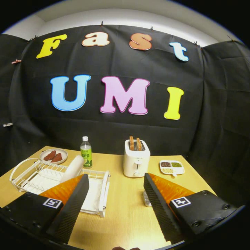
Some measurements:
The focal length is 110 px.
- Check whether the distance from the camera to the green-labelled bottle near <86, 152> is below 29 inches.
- yep
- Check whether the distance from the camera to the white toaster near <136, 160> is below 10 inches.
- nope
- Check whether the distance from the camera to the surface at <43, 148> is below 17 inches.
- nope
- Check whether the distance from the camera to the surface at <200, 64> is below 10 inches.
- nope
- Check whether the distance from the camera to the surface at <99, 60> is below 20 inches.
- nope
